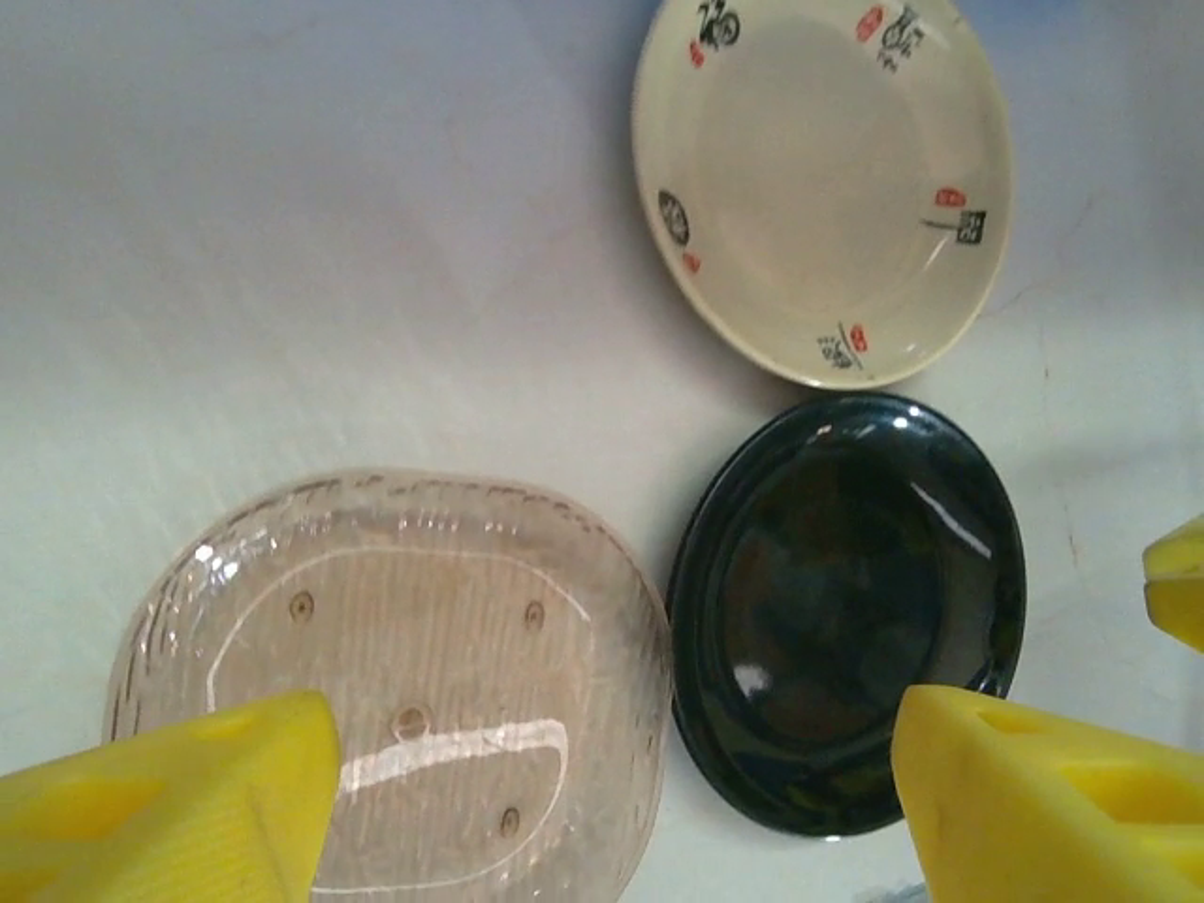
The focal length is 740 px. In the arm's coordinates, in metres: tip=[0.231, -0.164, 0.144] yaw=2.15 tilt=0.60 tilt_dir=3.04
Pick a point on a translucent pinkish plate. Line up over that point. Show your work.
Translucent pinkish plate: at (396, 680)
Going straight down, the gripper lands at: (438, 578)
Gap right in the picture ≈ -0.012 m
Gap up in the picture ≈ -0.028 m
Picture right, in the arm's axes = (cos(yaw), sin(yaw)) = (cos(2.15), sin(2.15)) = (-0.547, 0.837)
Picture up, in the arm's axes = (-sin(yaw), cos(yaw)) = (-0.837, -0.547)
Move = gap right × picture right + gap up × picture up = -0.012 × (-0.547, 0.837) + (-0.028) × (-0.837, -0.547) = (0.030, 0.005) m
Goal = tip + move = (0.231, -0.164) + (0.030, 0.005) = (0.261, -0.159) m
Length of the move = √(0.030² + 0.005²) = 0.030 m
Already lined up (within 0.02 m)? 0.030 ≥ 0.02, so no
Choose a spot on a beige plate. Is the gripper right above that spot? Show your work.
Beige plate: at (824, 179)
Going straight down, the gripper lands at: (438, 578)
Gap right in the picture ≈ 0.132 m
Gap up in the picture ≈ 0.129 m
Picture right, in the arm's axes = (cos(yaw), sin(yaw)) = (cos(2.15), sin(2.15)) = (-0.547, 0.837)
Picture up, in the arm's axes = (-sin(yaw), cos(yaw)) = (-0.837, -0.547)
Move = gap right × picture right + gap up × picture up = 0.132 × (-0.547, 0.837) + 0.129 × (-0.837, -0.547) = (-0.180, 0.040) m
Goal = tip + move = (0.231, -0.164) + (-0.180, 0.040) = (0.051, -0.124) m
Length of the move = √((-0.180)² + 0.040²) = 0.184 m
Lined up (within 0.02 m)? 0.184 ≥ 0.02, so no
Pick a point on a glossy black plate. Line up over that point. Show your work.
Glossy black plate: at (851, 608)
Going straight down, the gripper lands at: (438, 578)
Gap right in the picture ≈ 0.140 m
Gap up in the picture ≈ -0.020 m
Picture right, in the arm's axes = (cos(yaw), sin(yaw)) = (cos(2.15), sin(2.15)) = (-0.547, 0.837)
Picture up, in the arm's axes = (-sin(yaw), cos(yaw)) = (-0.837, -0.547)
Move = gap right × picture right + gap up × picture up = 0.140 × (-0.547, 0.837) + (-0.020) × (-0.837, -0.547) = (-0.060, 0.128) m
Goal = tip + move = (0.231, -0.164) + (-0.060, 0.128) = (0.171, -0.036) m
Length of the move = √((-0.060)² + 0.128²) = 0.141 m
Already lined up (within 0.02 m)? 0.141 ≥ 0.02, so no
